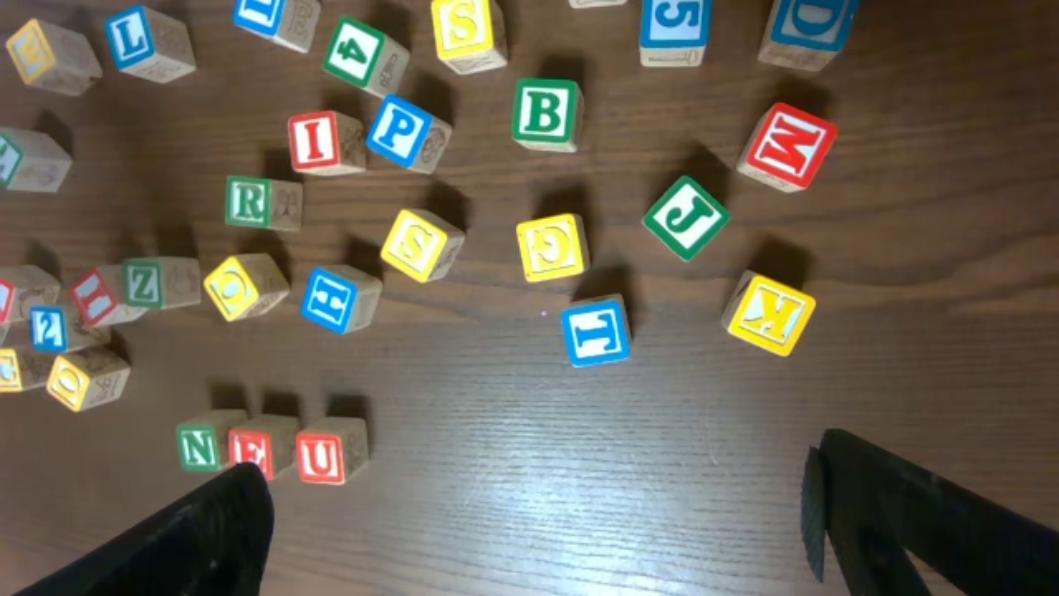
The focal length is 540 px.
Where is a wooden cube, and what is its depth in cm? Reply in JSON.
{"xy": [333, 441], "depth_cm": 31.2}
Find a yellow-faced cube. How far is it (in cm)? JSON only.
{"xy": [553, 247], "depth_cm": 26.8}
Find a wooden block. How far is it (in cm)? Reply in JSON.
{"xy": [424, 240], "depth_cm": 28.4}
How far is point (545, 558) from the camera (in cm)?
32.2
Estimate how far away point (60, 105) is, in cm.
36.8
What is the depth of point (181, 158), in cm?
35.0
